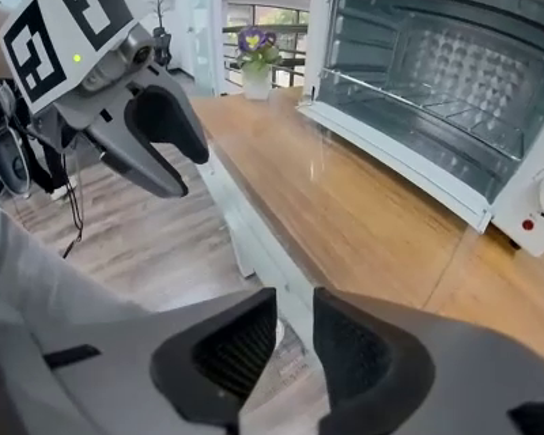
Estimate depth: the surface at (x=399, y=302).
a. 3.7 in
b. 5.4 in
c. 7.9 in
b.
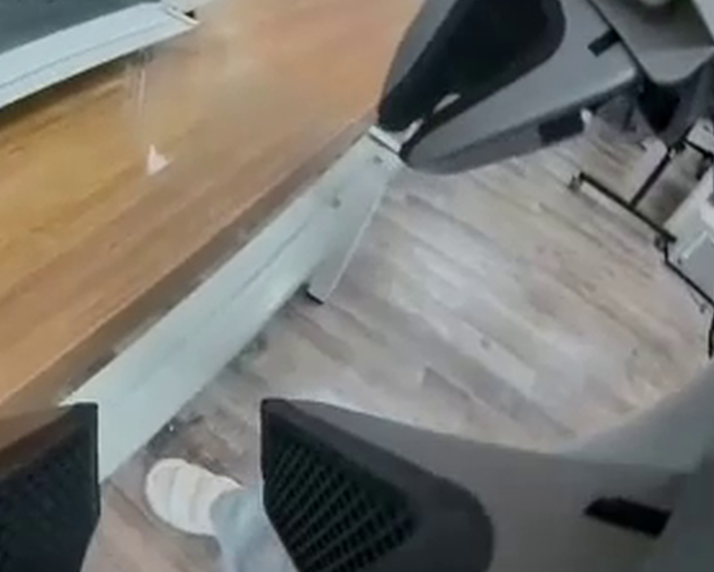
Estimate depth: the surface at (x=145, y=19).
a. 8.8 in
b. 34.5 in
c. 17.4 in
a.
